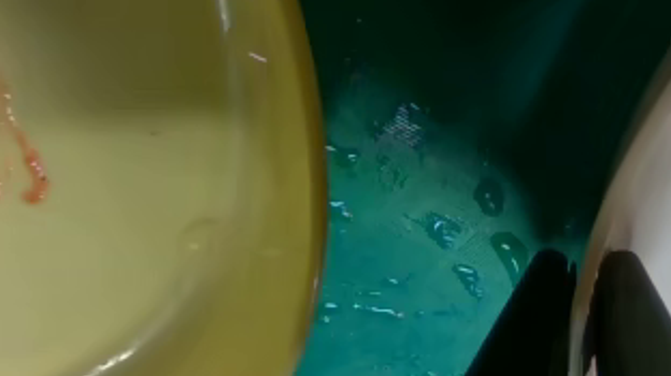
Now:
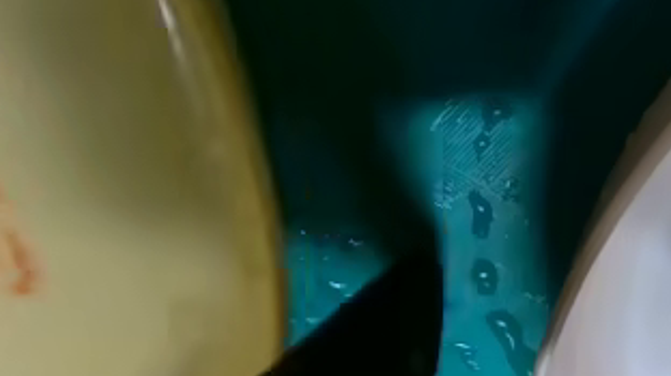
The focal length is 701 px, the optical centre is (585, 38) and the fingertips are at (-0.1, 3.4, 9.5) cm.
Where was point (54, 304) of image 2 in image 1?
[67, 215]
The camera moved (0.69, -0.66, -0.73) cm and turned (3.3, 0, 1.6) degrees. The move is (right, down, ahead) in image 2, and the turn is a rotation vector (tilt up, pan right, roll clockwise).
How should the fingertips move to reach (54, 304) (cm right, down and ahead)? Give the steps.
In image 1: (67, 215)
Lens distortion: small
With the camera's turn undone = (67, 215) rotated by (-3.3, 0, -1.6) degrees = (64, 273)
Shift in y = 273 − 304 = -31 px
Pixels from centre = 273 − 38 = 235 px
Depth = (focal length × move down − pixels from centre × move ahead) ÷ shift = (701 × (-0.66) − 235 × (-0.73)) ÷ (-31) = (-462.66 − (-171.55)) ÷ (-31) = -291.11 ÷ (-31) = 9.4 cm
Right of the camera = (x − centre x) × depth ÷ focal length = (54 − 585) × 9.4 ÷ 701 = -7.1 cm
Down from the camera = (y − centre y) × depth ÷ focal length = (304 − 38) × 9.4 ÷ 701 = 3.6 cm
Offset = (right, down, depth) − fingertips = (-7.1, 3.6, 9.4) − (-0.1, 3.4, 9.5) = (-7.0, 0.2, -0.1) cm
If I closed now, would that point be between the fingertips? no
